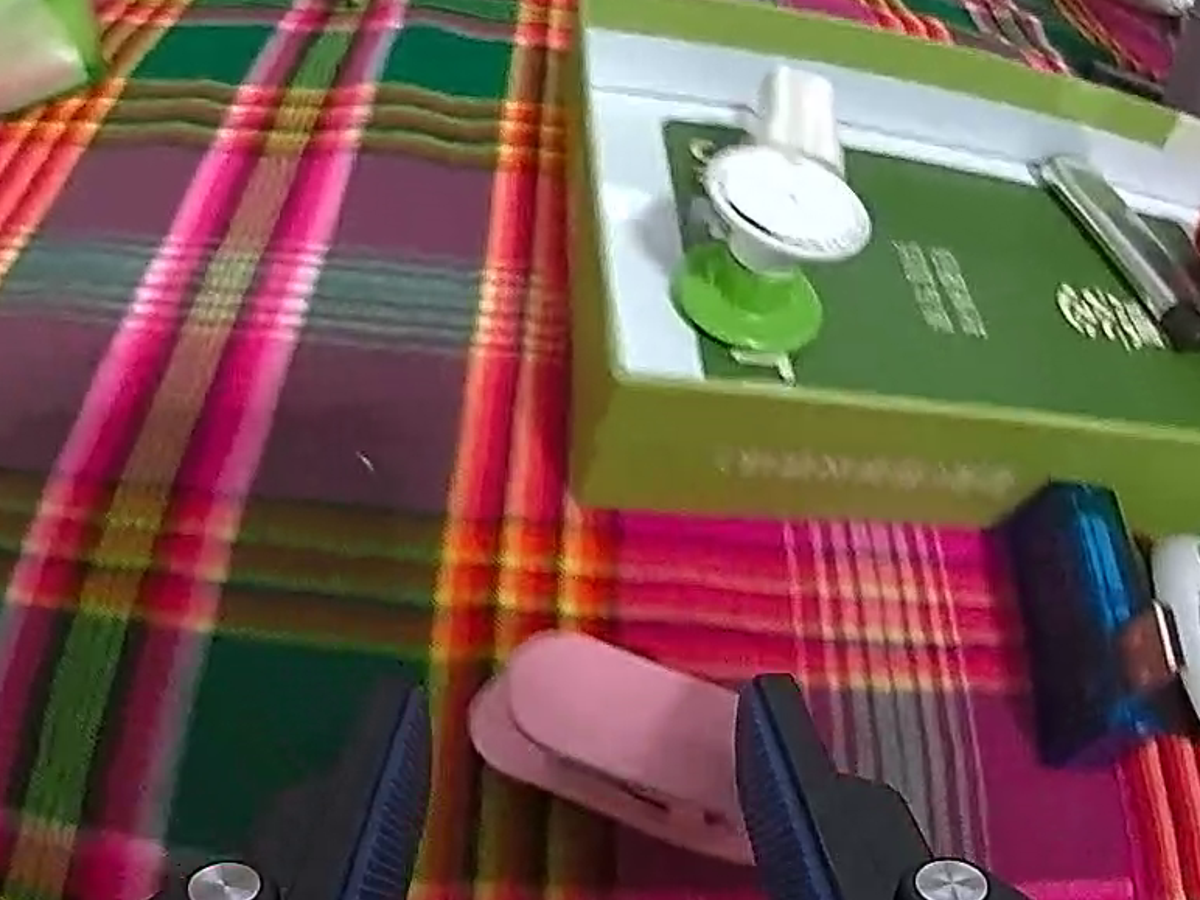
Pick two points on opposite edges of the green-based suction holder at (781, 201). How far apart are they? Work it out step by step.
Actual size ≈ 3.3 cm
Edges: (705, 174), (854, 254)
Size in the image = √((854 - 705)² + (254 - 174)²) = 169 px
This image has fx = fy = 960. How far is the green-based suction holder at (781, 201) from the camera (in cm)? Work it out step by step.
Distance from the camera = focal length · actual size / size in the image = 960 · 3.3 / 169 = 18.7 cm
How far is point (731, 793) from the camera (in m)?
0.12
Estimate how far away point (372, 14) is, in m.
0.27
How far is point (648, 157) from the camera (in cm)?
24.0
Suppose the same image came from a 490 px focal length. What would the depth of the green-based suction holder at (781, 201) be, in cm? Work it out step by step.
Distance from the camera = focal length · actual size / size in the image = 490 · 3.3 / 169 = 9.6 cm
